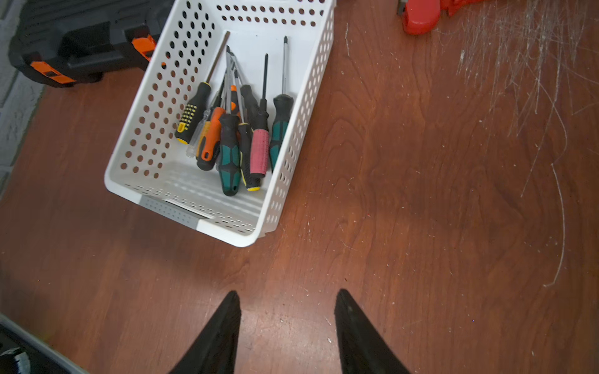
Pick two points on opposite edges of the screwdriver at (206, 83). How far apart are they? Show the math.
Actual size ≈ 18.3 cm
Edges: (179, 141), (228, 37)
Apparent size = √((228 - 179)² + (141 - 37)²) = 115 px
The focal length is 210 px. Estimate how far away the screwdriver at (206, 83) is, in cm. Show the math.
Distance = focal length × actual size / apparent size = 210 × 18.3 / 115 = 33.4 cm
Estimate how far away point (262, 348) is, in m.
0.249
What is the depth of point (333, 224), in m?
0.255
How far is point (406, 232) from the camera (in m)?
0.235
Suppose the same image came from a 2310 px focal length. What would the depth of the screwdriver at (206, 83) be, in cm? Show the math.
Distance = focal length × actual size / apparent size = 2310 × 18.3 / 115 = 367.6 cm
